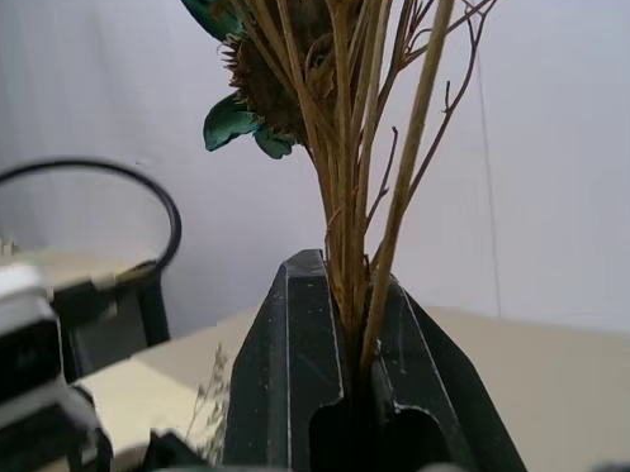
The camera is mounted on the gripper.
Looking at point (493,161) and point (38,338), the one further back is point (493,161).
Looking at point (565,260) and point (225,23), the one further back is point (565,260).
Looking at point (469,246) and point (60,397), the one further back is point (469,246).
The scene depth at point (287,265) is 82mm.
Taking depth into account, point (565,260) and point (493,161) are 166mm apart.
The distance from point (469,246) to point (287,265) is 731mm.
Straight-line distance, point (60,397) to point (225,23): 150mm.
